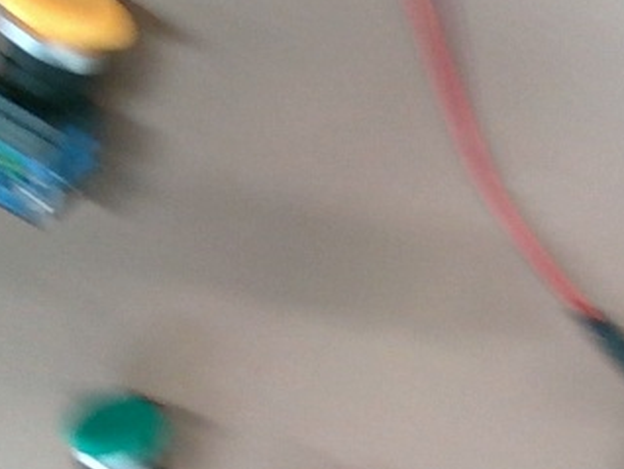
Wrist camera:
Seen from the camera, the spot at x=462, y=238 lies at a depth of 10.5in.
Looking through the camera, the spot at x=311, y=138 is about 10.6in away.
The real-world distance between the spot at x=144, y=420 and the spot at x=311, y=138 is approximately 5.6in.
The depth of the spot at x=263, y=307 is 11.8in.
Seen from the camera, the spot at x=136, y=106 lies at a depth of 11.1in.
